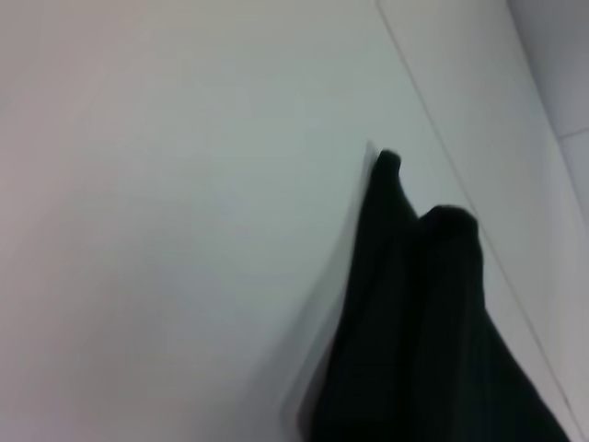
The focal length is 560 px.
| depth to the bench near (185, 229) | 16 cm |
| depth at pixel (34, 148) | 13 cm |
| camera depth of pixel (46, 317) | 12 cm |
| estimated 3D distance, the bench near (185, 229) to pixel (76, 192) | 4 cm |
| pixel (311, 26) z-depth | 27 cm |
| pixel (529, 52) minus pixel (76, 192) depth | 79 cm |
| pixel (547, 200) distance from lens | 77 cm |
